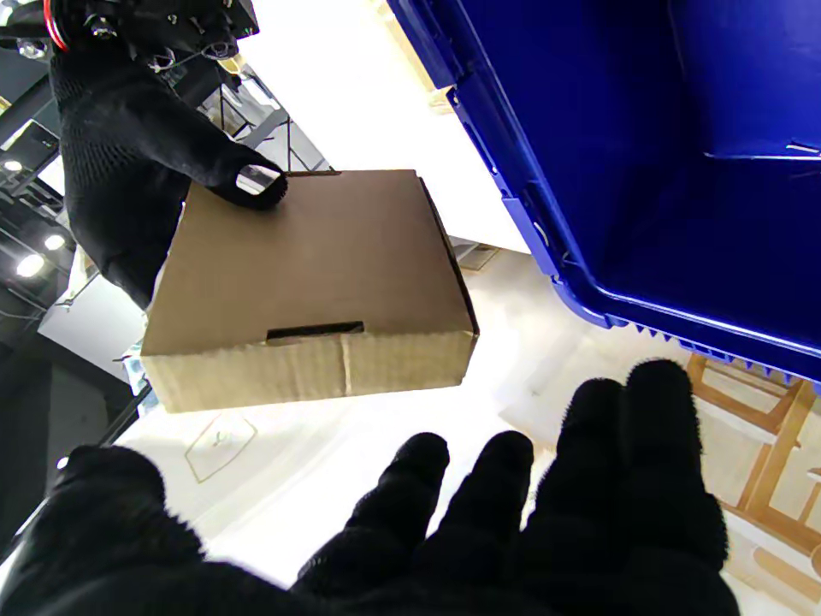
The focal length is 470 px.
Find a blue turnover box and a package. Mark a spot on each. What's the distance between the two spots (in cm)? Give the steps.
Blue turnover box: pixel (749, 171), depth ≈ 30.8 cm
Package: pixel (312, 281), depth ≈ 16.3 cm
Gap across the image ≈ 26.8 cm
Depth gap = 30.8 − 16.3 = 14.5 cm
Distance = √(gap across the image² + depth gap²) = √(26.8² + 14.5²) = 30.5 cm
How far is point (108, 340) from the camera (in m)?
4.14
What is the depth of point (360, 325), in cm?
15.0
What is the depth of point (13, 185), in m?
3.81
